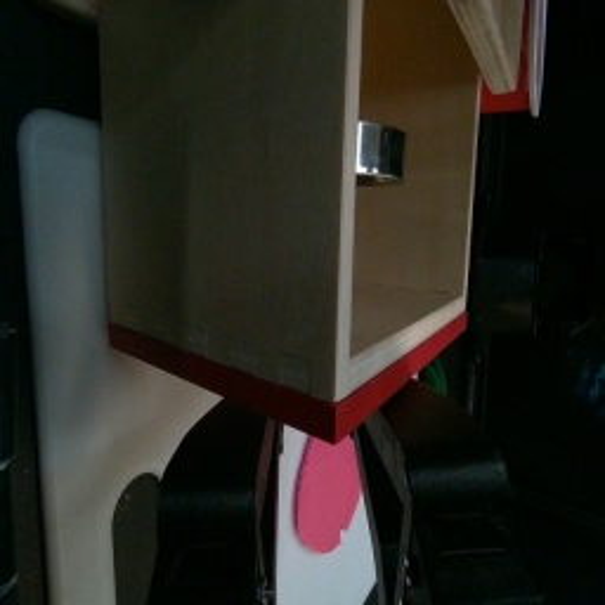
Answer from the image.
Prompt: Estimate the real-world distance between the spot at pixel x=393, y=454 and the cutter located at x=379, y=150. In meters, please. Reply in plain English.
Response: Around 0.060 metres, point to point.

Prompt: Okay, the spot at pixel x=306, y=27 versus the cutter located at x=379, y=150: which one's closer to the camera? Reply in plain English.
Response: The spot at pixel x=306, y=27 is the nearer one.

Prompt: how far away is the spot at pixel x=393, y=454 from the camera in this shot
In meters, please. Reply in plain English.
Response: It's 0.081 metres away.

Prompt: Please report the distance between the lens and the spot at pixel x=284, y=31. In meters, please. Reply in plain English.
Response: Somewhere near 0.065 metres.

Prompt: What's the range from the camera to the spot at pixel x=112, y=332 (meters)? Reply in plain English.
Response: Approximately 0.105 metres.

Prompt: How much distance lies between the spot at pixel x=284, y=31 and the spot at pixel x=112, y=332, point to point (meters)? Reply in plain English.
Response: I get 0.077 metres.

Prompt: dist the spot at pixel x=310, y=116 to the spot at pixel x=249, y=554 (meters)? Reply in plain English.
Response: Roughly 0.061 metres.

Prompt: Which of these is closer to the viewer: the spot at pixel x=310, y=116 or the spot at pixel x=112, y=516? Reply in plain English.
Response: The spot at pixel x=310, y=116, it seems.

